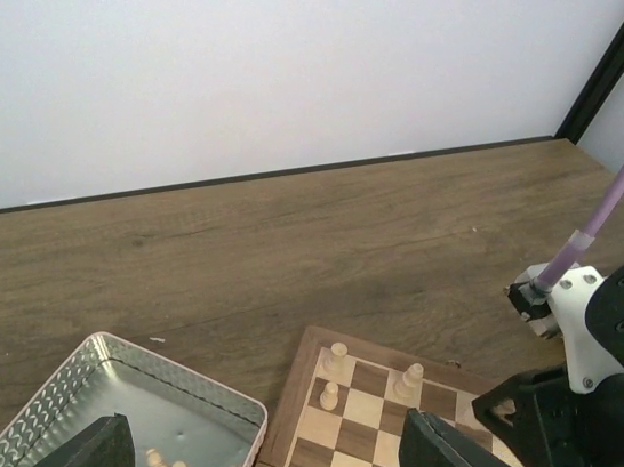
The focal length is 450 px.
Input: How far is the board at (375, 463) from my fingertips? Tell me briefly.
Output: approx 29.1 centimetres
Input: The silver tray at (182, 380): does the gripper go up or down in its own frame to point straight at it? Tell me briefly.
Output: Move the gripper down.
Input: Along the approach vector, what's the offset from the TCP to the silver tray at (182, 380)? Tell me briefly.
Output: Approximately 24.4 centimetres.
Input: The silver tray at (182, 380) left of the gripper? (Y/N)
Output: Y
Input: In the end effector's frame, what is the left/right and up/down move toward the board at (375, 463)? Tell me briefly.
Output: You'd move 8.6 centimetres right and 20.8 centimetres down.
